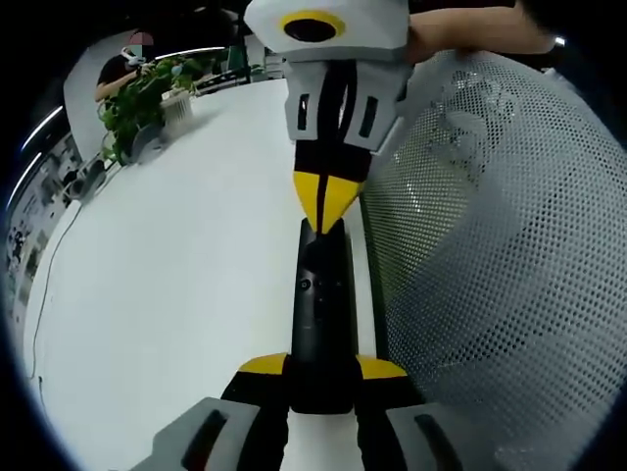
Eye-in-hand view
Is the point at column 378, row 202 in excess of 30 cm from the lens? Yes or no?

no

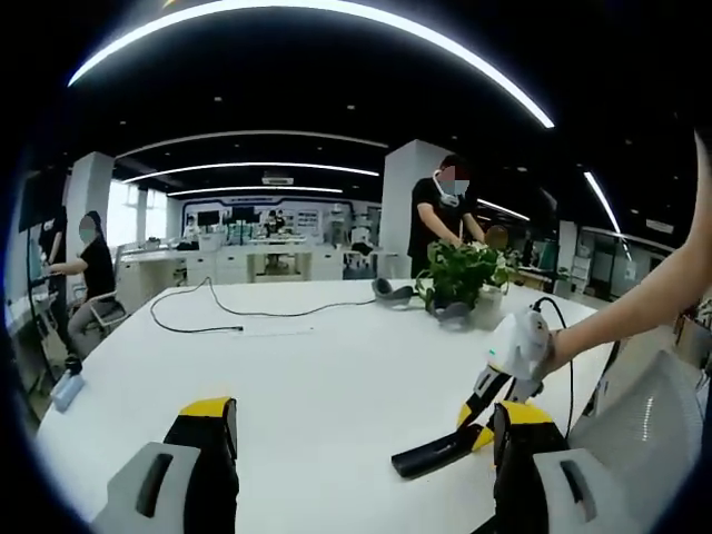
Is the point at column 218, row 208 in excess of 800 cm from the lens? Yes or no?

no

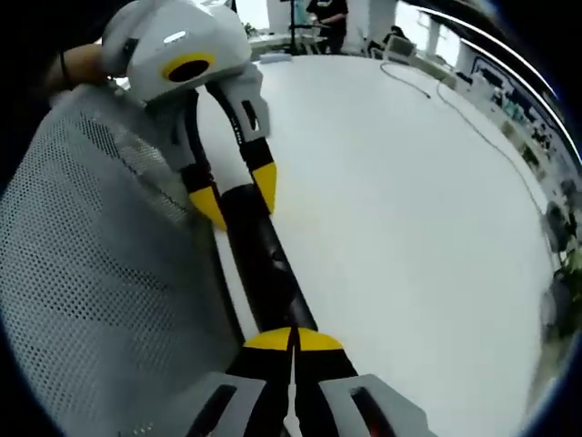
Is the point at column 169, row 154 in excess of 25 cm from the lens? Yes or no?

no

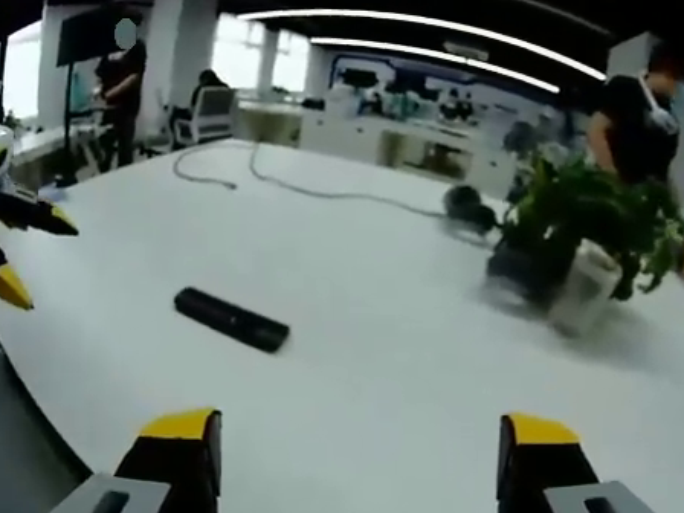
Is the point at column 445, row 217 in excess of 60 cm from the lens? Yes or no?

yes

